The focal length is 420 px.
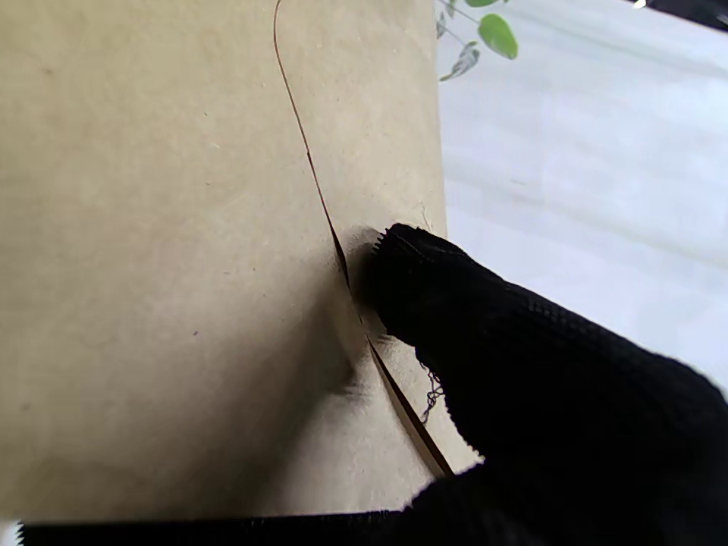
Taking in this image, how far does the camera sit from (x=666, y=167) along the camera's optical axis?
0.710 meters

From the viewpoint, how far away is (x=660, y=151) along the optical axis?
72.5 cm

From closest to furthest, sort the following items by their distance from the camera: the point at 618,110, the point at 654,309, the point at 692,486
the point at 692,486
the point at 654,309
the point at 618,110

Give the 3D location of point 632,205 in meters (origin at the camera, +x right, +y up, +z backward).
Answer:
(0.391, 0.099, -0.656)

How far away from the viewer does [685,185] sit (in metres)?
0.699

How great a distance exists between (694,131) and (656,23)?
305mm

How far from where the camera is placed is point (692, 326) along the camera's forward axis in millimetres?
584

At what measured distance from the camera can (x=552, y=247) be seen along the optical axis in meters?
0.596

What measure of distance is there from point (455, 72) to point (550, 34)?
247mm

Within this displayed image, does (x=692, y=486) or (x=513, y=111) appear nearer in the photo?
(x=692, y=486)

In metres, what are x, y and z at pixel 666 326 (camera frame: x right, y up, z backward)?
(0.383, -0.069, -0.576)

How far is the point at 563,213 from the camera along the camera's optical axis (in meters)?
0.624

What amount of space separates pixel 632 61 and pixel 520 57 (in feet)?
0.743

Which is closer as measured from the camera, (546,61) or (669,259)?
(669,259)

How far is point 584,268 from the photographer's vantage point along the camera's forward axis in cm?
59.1

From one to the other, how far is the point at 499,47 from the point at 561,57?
116 mm

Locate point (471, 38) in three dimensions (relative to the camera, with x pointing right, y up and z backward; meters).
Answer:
(0.195, 0.434, -0.793)

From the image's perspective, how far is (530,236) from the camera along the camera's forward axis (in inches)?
23.51

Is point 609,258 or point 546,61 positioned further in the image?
point 546,61

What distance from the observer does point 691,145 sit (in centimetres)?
74.9

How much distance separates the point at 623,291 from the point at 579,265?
0.208 feet

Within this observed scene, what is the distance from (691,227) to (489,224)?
0.311 meters

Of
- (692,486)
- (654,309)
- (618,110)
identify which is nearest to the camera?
(692,486)
